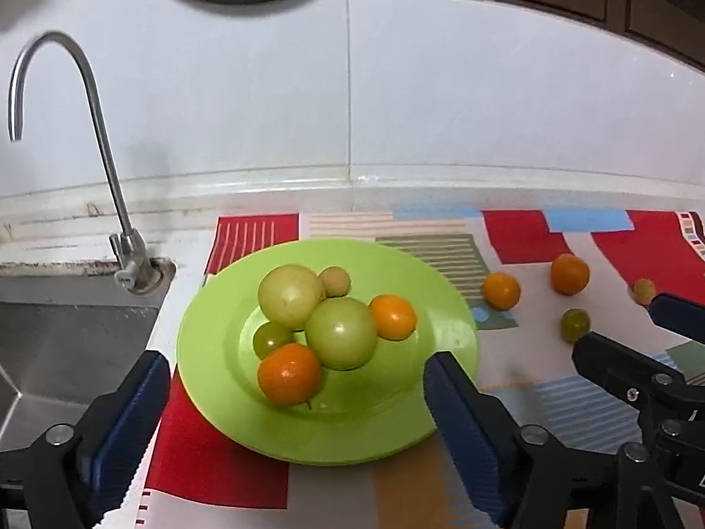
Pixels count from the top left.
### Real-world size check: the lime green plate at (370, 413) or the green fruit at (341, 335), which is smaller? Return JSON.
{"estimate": "green fruit"}

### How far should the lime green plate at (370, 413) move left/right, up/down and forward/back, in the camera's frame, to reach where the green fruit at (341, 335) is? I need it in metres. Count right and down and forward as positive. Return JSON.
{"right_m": -0.018, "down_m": -0.049, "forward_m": 0.014}

